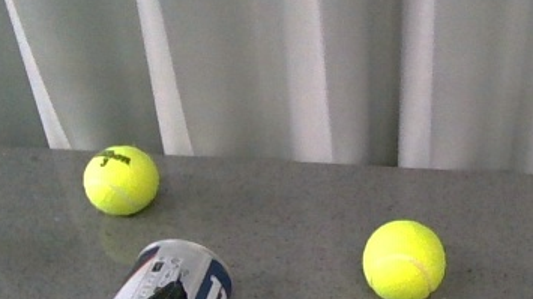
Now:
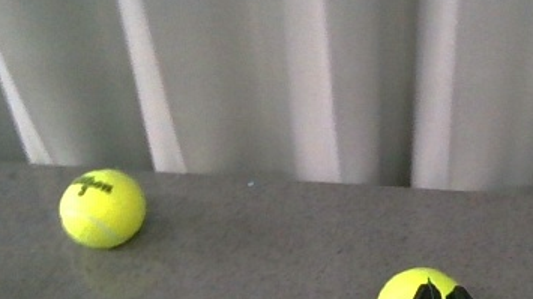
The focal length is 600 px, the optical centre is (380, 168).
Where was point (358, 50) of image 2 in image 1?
[348, 40]
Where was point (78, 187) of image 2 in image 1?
[100, 159]
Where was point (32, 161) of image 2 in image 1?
[52, 146]
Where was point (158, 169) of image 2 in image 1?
[167, 152]
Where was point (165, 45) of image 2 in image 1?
[178, 37]
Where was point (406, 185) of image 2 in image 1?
[393, 165]
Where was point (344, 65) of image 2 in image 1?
[336, 54]
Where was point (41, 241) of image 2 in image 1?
[64, 211]
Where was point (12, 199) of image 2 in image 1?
[36, 177]
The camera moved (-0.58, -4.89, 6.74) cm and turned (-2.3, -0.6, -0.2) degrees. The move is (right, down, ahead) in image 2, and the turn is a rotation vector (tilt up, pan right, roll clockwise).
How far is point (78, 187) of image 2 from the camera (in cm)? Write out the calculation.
Same point in image 1: (100, 159)
Lens distortion: small
Corrected for the turn = (100, 159) rotated by (2.3, 0.6, 0.2) degrees = (107, 134)
Parallax in y = 134 − 187 = -53 px
Pixels from centre = 134 − 168 = -34 px
Depth = (focal length × move down − pixels from centre × move ahead) / parallax = (600 × (-4.89) − (-34) × 6.74) / (-53) = (-2934 − (-229.16)) / (-53) = -2704.84 / (-53) = 51.0 cm
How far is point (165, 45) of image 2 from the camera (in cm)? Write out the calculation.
Same point in image 1: (178, 37)
Lens distortion: small
Corrected for the turn = (178, 37) rotated by (2.3, 0.6, 0.2) degrees = (184, 11)
Parallax in y = 11 − 45 = -34 px
Pixels from centre = 11 − 168 = -157 px
Depth = (focal length × move down − pixels from centre × move ahead) / parallax = (600 × (-4.89) − (-157) × 6.74) / (-34) = (-2934 − (-1058.18)) / (-34) = -1875.82 / (-34) = 55.2 cm
